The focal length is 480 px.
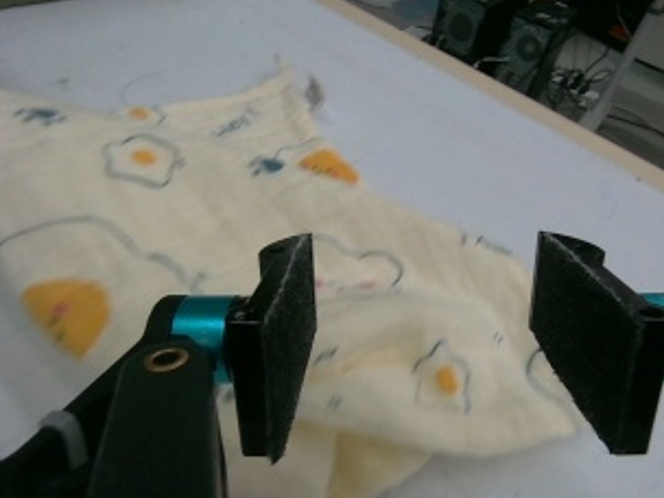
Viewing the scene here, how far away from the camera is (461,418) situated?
16.8 centimetres

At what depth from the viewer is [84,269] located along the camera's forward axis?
0.174 metres

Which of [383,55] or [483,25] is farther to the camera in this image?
[483,25]

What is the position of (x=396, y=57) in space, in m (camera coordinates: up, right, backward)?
(0.158, 0.054, -0.391)

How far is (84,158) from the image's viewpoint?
20.3 centimetres

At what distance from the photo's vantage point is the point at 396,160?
0.291 metres

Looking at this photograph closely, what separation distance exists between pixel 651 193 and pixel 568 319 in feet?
0.936

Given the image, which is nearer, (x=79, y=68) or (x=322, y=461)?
(x=322, y=461)

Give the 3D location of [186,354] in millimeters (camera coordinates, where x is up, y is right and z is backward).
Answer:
(-15, -20, -68)

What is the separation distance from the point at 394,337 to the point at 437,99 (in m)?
0.233

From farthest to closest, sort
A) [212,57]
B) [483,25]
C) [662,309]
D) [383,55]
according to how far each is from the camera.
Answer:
[483,25] > [383,55] > [212,57] > [662,309]

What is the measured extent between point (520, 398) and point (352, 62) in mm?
289

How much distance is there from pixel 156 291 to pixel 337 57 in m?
0.268

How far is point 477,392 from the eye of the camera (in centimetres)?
17.5

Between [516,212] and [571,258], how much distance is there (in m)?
0.199

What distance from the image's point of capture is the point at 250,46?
1.211 ft

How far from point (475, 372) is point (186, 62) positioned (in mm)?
285

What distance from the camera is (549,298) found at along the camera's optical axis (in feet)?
0.294

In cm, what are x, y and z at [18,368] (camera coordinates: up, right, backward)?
(-4.2, -10.9, -17.5)

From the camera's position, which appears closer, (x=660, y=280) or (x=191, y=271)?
(x=191, y=271)

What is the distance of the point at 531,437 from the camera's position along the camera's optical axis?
0.560 feet

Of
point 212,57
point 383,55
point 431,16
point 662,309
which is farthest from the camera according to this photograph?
point 431,16

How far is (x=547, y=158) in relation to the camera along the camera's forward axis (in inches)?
12.38
